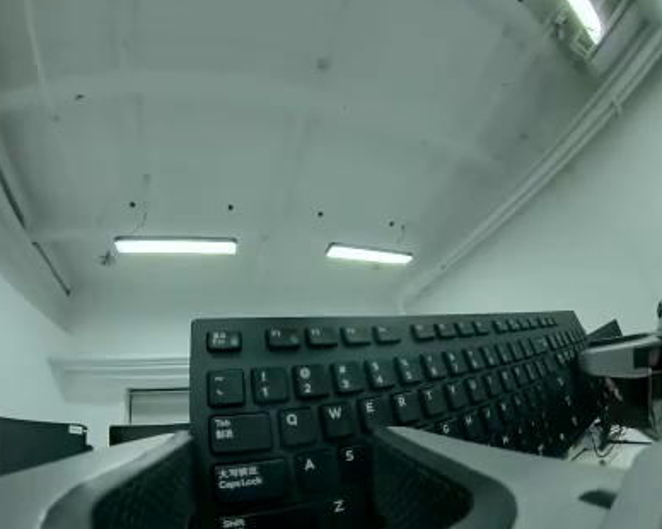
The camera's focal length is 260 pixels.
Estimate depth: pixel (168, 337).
2.93 metres.
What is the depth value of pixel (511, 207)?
2.88 metres.
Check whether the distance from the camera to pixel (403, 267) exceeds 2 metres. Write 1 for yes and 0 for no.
1
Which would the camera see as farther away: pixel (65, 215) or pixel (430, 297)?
Pixel (430, 297).
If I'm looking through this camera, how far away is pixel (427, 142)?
2.59 metres.
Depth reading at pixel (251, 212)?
2.92 metres.
